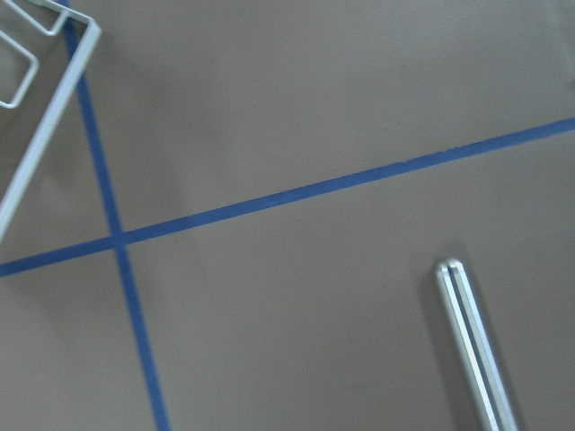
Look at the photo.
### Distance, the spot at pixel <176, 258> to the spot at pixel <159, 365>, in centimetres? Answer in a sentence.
The segment joining the spot at pixel <176, 258> and the spot at pixel <159, 365> has a length of 8.1 centimetres.

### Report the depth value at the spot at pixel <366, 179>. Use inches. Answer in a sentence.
Looking through the camera, the spot at pixel <366, 179> is about 13.1 inches away.

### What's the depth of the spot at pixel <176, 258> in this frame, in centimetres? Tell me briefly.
The depth of the spot at pixel <176, 258> is 32.2 centimetres.

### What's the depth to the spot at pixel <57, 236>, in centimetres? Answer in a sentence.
The distance from the camera to the spot at pixel <57, 236> is 32.3 centimetres.

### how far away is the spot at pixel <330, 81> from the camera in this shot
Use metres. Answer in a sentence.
In this image, the depth of the spot at pixel <330, 81> is roughly 0.340 metres.

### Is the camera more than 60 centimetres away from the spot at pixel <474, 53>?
No.

